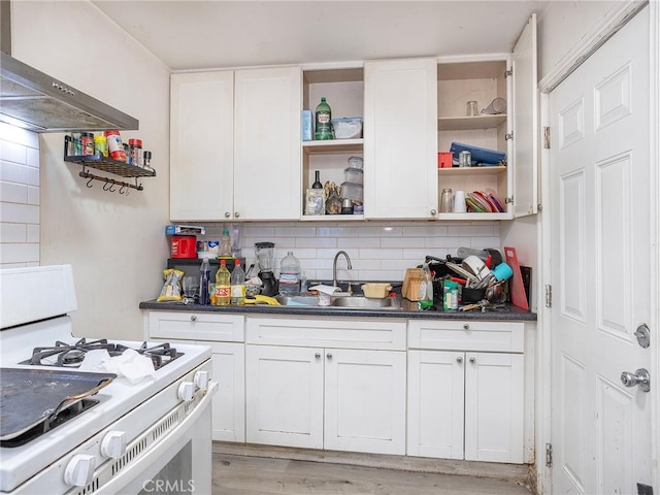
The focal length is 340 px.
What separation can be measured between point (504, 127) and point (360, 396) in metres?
1.87

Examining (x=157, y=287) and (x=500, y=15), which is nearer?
(x=500, y=15)

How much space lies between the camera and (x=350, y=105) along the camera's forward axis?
249 cm

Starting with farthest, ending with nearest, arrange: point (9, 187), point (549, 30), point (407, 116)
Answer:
point (407, 116) > point (549, 30) > point (9, 187)

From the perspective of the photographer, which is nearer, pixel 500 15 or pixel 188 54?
pixel 500 15

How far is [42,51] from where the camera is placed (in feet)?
4.77

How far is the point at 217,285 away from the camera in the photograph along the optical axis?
2.08 meters

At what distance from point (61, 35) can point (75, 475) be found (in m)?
1.79

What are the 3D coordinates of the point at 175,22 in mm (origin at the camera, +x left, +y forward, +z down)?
(819, 1825, -1197)

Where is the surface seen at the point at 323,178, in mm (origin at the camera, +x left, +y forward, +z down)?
(49, 2531, -505)

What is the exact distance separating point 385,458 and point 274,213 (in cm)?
159

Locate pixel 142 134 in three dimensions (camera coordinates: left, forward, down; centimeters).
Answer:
(113, 207, -68)

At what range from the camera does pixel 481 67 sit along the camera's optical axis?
2.20m

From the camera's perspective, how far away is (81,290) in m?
1.65

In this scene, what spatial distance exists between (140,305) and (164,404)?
1.30 metres

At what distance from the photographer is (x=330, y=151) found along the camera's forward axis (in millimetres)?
2438

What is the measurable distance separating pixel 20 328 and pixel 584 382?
2.14 m

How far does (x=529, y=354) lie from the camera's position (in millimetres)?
1800

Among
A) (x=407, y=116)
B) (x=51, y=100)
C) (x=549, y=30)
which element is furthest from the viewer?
(x=407, y=116)

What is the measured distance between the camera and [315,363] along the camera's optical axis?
75.9 inches

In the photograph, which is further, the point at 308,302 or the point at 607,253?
the point at 308,302

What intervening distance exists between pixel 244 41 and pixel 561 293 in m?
2.14

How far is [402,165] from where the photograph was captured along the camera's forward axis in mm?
2131
